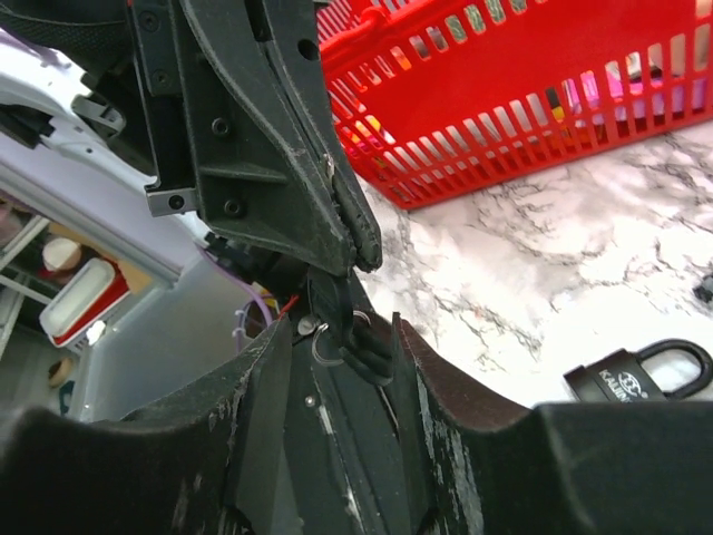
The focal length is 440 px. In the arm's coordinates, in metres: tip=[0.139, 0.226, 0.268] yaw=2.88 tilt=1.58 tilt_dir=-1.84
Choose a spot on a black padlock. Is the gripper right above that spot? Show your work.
Black padlock: at (617, 378)
Going straight down, the gripper lands at: (341, 327)
Gap right in the picture ≈ 0.072 m
Gap up in the picture ≈ 0.056 m (measured parallel to the ground, though from here the point appears below the landing spot)
Picture right, in the arm's axes = (cos(yaw), sin(yaw)) = (cos(2.88), sin(2.88)) = (-0.966, 0.259)
Picture up, in the arm's axes = (-sin(yaw), cos(yaw)) = (-0.259, -0.966)
Move = gap right × picture right + gap up × picture up = 0.072 × (-0.966, 0.259) + 0.056 × (-0.259, -0.966) = (-0.084, -0.035) m
New position = tip + move = (0.139, 0.226) + (-0.084, -0.035) = (0.055, 0.191) m
Length of the move = √((-0.084)² + (-0.035)²) = 0.091 m
Lined up (within 0.02 m)? 0.091 ≥ 0.02, so no
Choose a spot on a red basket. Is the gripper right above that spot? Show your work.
Red basket: at (461, 97)
Going straight down, the gripper lands at: (341, 327)
Gap right in the picture ≈ 0.046 m
Gap up in the picture ≈ 0.288 m
Picture right, in the arm's axes = (cos(yaw), sin(yaw)) = (cos(2.88), sin(2.88)) = (-0.966, 0.259)
Picture up, in the arm's axes = (-sin(yaw), cos(yaw)) = (-0.259, -0.966)
Move = gap right × picture right + gap up × picture up = 0.046 × (-0.966, 0.259) + 0.288 × (-0.259, -0.966) = (-0.119, -0.266) m
New position = tip + move = (0.139, 0.226) + (-0.119, -0.266) = (0.020, -0.040) m
Length of the move = √((-0.119)² + (-0.266)²) = 0.291 m
Lined up (within 0.02 m)? 0.291 ≥ 0.02, so no
